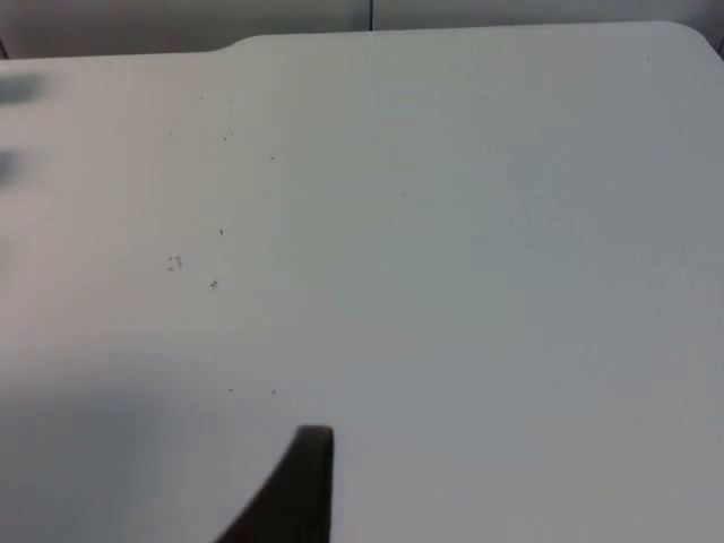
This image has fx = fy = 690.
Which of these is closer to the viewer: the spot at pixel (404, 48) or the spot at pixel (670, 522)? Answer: the spot at pixel (670, 522)
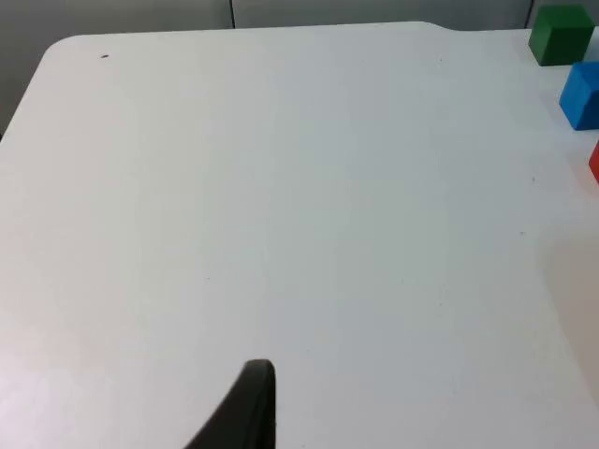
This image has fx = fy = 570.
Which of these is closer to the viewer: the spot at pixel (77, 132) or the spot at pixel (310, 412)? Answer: the spot at pixel (310, 412)
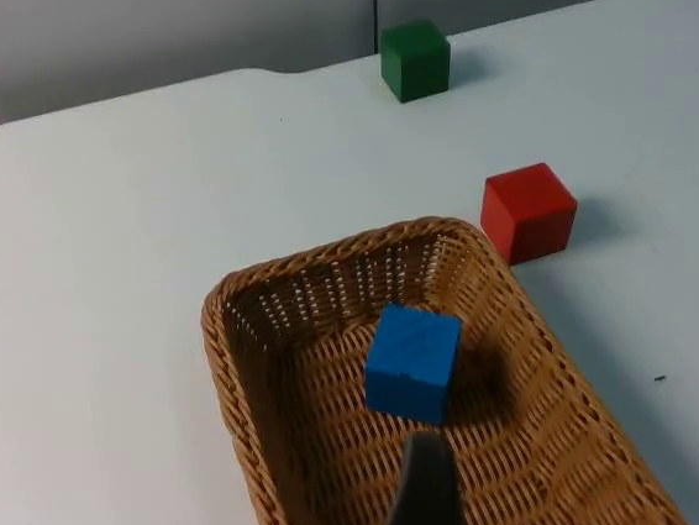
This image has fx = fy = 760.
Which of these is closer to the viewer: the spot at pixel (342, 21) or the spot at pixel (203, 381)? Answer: the spot at pixel (203, 381)
